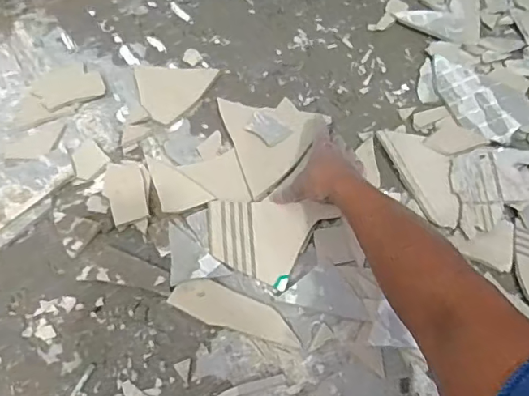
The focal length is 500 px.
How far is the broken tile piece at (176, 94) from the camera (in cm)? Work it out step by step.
Endpoints: (134, 74), (218, 74)
Real size ≈ 13.8 cm
Size in the image = 218 - 134 = 84 px
Depth = focal length × real size / size in the image = 500 × 13.8 / 84 = 82.1 cm
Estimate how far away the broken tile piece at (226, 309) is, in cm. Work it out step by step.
Endpoints: (172, 289), (300, 346)
Real size ≈ 18.5 cm
Size in the image = √((300 - 172)² + (346 - 289)²) = 140 px
Depth = focal length × real size / size in the image = 500 × 18.5 / 140 = 66.1 cm
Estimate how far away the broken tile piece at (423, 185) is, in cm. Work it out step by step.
Endpoints: (394, 131), (454, 229)
Real size ≈ 17.6 cm
Size in the image = √((454 - 394)² + (229 - 131)²) = 115 px
Depth = focal length × real size / size in the image = 500 × 17.6 / 115 = 76.5 cm
